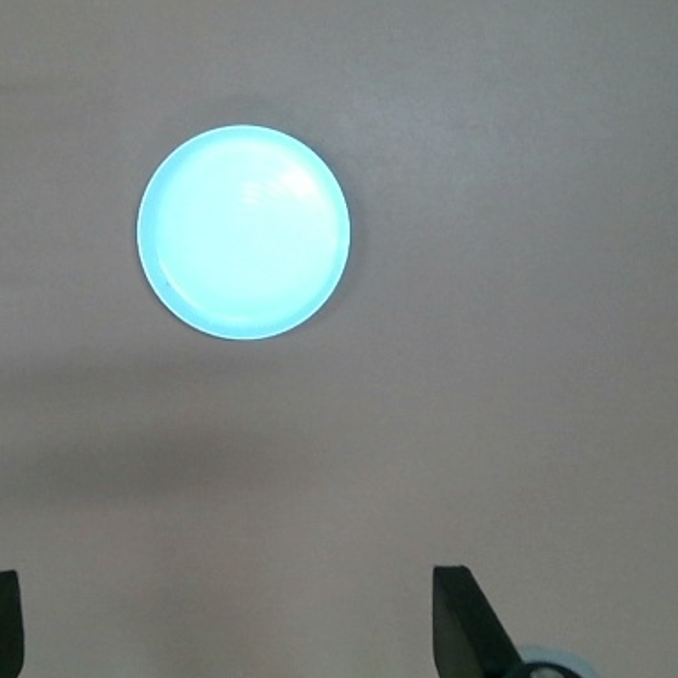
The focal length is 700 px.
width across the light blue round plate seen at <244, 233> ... 19 cm
